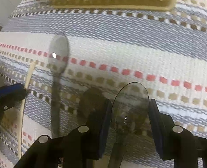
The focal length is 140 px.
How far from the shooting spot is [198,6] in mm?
116

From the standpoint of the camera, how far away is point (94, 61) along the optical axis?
14.9cm

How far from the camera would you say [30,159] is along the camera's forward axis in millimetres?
63

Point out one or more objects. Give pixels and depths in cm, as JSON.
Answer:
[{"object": "chopstick", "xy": [29, 78], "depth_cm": 17.9}]

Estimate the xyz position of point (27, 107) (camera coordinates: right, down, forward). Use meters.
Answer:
(-0.114, 0.036, 0.176)

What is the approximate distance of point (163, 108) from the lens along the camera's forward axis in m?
0.121

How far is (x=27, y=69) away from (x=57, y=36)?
2.66 inches

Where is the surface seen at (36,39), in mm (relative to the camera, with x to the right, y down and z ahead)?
(-107, -65, 185)

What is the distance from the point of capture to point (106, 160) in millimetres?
133

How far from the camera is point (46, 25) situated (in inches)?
7.24

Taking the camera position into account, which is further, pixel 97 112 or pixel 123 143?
pixel 123 143

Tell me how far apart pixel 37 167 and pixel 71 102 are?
0.098 m

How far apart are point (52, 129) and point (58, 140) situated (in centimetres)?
8.5

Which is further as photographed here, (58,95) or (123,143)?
(58,95)

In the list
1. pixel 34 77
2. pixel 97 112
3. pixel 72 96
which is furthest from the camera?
pixel 34 77

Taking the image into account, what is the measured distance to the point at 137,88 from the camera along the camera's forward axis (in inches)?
4.97

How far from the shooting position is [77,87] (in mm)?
152

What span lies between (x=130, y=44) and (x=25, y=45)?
0.561 ft
